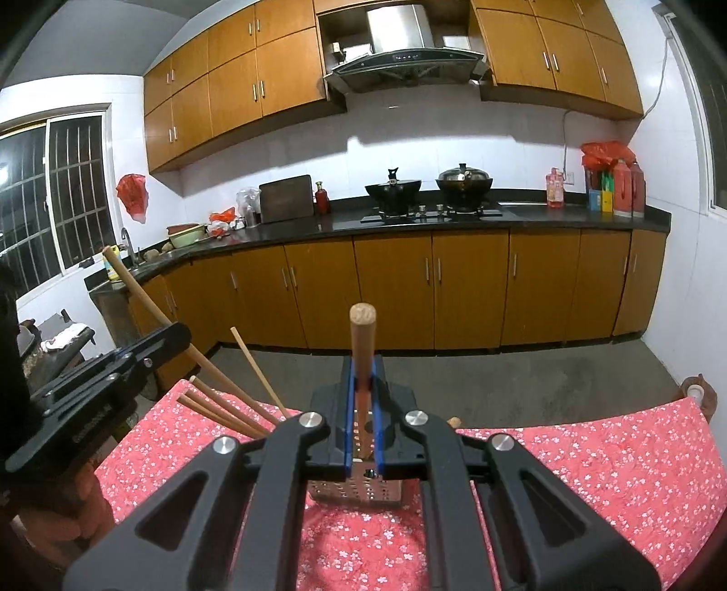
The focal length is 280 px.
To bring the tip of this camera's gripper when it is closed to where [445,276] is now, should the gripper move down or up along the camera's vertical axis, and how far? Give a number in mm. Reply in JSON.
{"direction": "up", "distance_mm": 136}

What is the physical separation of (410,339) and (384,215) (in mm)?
698

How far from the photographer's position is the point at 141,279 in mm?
1225

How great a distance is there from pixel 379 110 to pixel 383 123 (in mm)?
100

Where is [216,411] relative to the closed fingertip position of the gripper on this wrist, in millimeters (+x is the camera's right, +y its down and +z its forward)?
(-126, 61, 71)

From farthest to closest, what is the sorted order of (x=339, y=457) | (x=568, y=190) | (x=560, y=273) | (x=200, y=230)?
(x=200, y=230)
(x=568, y=190)
(x=560, y=273)
(x=339, y=457)

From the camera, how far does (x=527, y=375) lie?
1.250 meters

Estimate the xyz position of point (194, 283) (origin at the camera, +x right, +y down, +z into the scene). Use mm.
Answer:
(-1144, -86, 1656)

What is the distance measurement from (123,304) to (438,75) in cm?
222.4

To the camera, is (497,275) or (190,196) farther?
(190,196)

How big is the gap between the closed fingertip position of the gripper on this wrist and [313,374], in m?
1.505

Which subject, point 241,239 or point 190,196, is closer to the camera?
point 241,239

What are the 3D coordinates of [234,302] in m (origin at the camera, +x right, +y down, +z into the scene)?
(-0.824, 0.035, 1.674)

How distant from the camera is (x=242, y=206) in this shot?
188.1cm

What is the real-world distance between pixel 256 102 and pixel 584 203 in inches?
88.41

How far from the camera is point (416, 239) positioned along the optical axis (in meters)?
1.271

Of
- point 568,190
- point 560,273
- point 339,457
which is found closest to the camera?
point 339,457

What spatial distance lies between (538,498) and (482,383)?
1.413m

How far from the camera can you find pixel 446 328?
1.452 metres

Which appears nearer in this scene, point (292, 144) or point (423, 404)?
point (423, 404)

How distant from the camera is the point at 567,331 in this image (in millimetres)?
1281

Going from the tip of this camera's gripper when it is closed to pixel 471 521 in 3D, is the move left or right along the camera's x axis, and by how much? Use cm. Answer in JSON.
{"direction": "right", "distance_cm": 2.2}

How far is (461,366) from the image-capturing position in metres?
1.436

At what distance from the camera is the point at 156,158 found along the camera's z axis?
1582 millimetres

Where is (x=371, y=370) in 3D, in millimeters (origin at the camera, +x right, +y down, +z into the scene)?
(3, 28, 105)

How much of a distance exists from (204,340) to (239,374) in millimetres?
416

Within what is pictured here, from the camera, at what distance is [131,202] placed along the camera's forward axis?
149.3 cm
